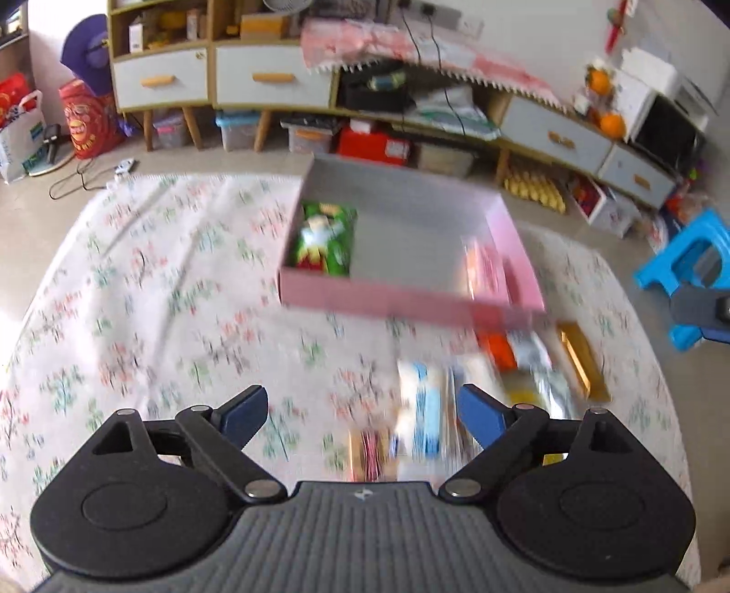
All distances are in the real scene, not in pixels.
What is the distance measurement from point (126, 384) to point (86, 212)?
0.283 m

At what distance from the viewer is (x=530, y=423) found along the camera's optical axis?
0.085m

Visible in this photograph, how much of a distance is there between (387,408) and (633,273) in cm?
134.6

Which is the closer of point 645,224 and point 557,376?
point 557,376

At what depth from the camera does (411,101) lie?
911 millimetres

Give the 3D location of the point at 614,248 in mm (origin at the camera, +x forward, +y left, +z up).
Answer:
(1112, -1053, 257)

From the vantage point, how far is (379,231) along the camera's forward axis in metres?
0.380

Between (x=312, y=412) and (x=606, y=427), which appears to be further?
(x=312, y=412)

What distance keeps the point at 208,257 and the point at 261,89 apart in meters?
0.811

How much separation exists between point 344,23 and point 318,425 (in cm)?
108.6

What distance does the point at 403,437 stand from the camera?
0.216 meters

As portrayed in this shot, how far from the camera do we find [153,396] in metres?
0.225

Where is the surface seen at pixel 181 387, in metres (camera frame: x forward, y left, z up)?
(0.235, 0.141, -0.060)

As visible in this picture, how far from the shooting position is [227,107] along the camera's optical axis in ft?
2.866

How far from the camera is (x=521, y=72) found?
81.3 cm

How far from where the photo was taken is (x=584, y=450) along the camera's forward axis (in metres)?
0.066

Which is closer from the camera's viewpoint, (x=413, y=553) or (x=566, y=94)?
(x=413, y=553)

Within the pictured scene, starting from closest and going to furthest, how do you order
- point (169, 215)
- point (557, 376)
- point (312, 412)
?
point (312, 412)
point (557, 376)
point (169, 215)

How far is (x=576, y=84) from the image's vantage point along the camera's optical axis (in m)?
0.923

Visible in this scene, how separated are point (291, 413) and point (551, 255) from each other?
0.400m

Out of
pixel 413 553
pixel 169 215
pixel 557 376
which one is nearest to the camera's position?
pixel 413 553

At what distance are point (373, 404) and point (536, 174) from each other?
1360mm

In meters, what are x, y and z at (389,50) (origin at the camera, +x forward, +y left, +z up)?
(0.748, -0.079, 0.728)
